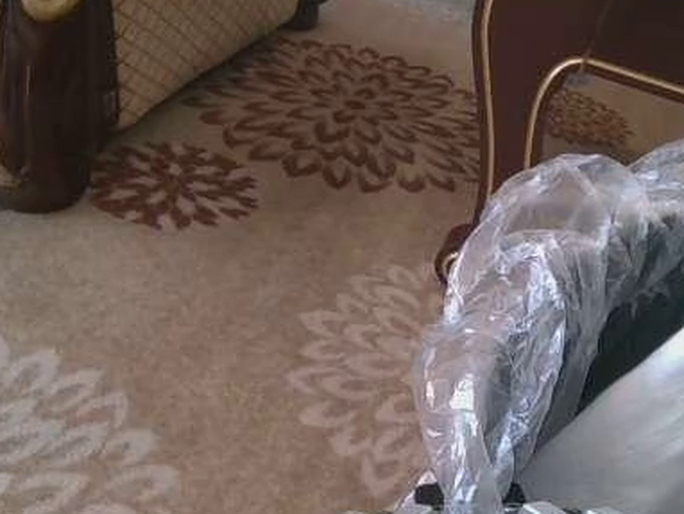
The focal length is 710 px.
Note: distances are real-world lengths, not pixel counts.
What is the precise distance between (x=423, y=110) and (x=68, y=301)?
77.4 centimetres

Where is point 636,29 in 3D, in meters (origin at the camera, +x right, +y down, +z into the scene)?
(0.281, -0.217, 0.671)

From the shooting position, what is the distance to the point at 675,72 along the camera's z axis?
0.678 m

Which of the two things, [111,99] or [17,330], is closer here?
[17,330]

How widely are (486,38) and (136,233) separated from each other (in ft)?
1.515

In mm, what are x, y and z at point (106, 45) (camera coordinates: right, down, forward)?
(-267, -240, 881)

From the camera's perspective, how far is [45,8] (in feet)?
2.460

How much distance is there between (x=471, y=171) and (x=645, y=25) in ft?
1.682

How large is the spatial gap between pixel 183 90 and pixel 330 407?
703mm

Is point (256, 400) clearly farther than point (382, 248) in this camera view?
No

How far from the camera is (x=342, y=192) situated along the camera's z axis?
104.2 centimetres

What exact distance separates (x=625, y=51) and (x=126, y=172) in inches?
25.27

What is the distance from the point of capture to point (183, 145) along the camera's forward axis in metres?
1.072

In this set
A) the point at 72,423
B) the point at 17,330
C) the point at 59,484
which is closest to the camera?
the point at 59,484

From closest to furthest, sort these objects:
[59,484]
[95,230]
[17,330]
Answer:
[59,484] < [17,330] < [95,230]

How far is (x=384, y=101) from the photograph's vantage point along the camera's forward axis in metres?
1.327

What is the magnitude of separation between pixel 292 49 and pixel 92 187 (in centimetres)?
63.0

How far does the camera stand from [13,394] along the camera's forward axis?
2.160 feet

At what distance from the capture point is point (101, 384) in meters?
0.683

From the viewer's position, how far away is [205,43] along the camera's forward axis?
1.133 metres

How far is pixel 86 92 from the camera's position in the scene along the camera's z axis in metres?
0.861

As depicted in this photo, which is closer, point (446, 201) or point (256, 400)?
point (256, 400)

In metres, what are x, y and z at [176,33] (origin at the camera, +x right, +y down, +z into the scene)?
(-0.222, -0.303, 1.037)
